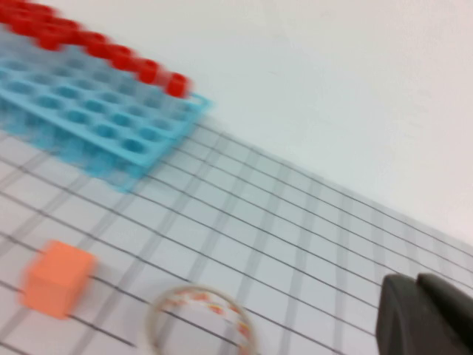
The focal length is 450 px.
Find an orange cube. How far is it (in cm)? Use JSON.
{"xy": [58, 277], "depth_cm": 31.3}
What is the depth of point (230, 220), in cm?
50.0
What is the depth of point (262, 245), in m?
0.487
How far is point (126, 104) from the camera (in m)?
0.506
